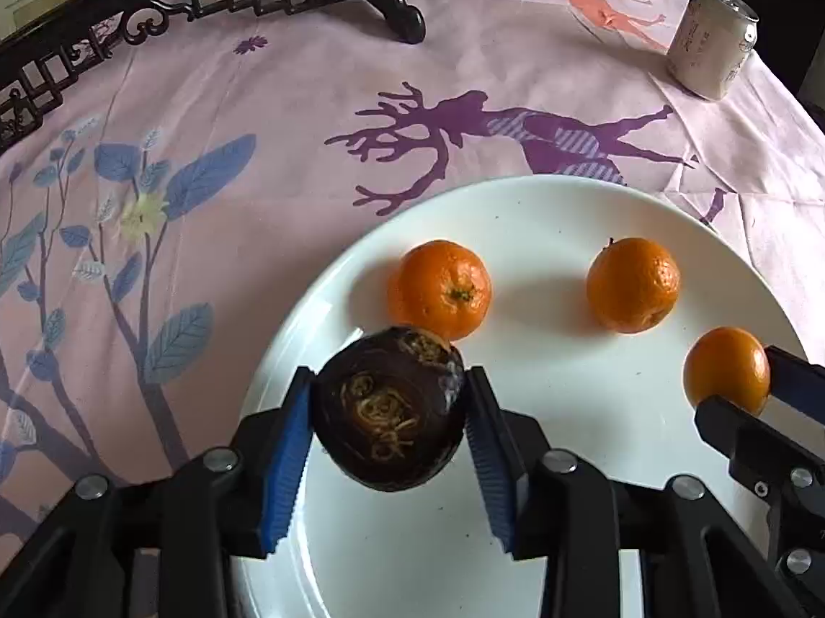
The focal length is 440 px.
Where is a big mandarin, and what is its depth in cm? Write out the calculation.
Location: (442, 286)
Edges: (394, 271), (488, 305)
Apparent span = sqrt((488 - 394)**2 + (305 - 271)**2) = 100 px
Actual span ~ 3.7 cm
Depth = focal length * actual span / apparent span = 440 * 3.7 / 100 = 16.3 cm
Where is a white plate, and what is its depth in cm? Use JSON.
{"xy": [389, 608], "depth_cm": 12.2}
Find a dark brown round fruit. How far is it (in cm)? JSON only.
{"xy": [385, 400], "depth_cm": 10.6}
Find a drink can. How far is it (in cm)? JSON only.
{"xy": [713, 42], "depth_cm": 24.3}
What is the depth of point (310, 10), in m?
0.33
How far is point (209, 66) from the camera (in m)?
0.29
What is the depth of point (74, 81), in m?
0.26
